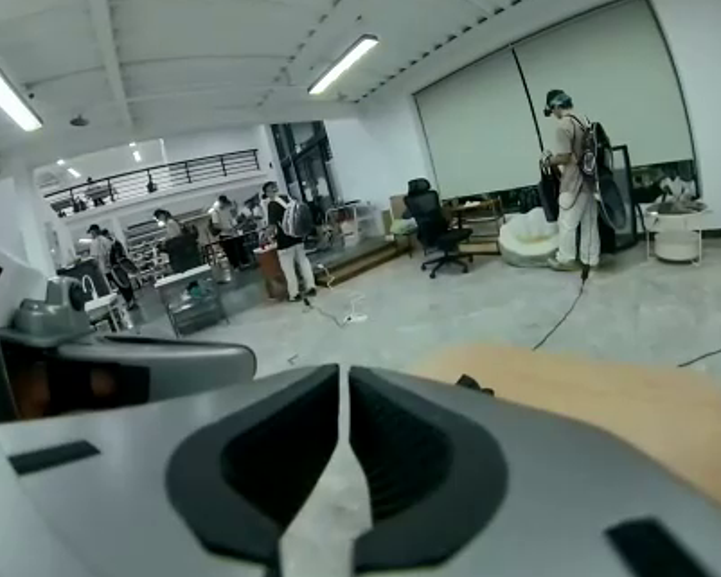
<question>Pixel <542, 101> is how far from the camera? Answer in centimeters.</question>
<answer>245.5 cm.</answer>
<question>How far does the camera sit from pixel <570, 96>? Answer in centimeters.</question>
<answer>218.2 cm.</answer>
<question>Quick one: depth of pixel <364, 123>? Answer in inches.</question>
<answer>170.7 in.</answer>
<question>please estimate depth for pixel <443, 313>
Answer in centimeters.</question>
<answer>225.6 cm.</answer>
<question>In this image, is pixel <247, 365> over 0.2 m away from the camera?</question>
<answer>No.</answer>
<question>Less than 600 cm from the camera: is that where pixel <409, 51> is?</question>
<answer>Yes.</answer>
